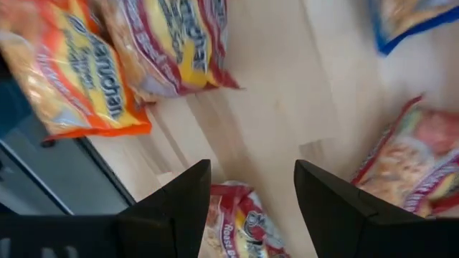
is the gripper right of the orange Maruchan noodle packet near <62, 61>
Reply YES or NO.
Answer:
YES
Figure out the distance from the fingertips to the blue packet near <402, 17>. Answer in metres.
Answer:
Around 0.144 metres
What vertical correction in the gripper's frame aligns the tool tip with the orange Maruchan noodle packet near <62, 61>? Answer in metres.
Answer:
Up by 0.042 metres
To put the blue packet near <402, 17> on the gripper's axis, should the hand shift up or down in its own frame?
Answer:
Up
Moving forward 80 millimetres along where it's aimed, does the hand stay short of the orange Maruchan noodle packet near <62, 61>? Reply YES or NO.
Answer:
YES
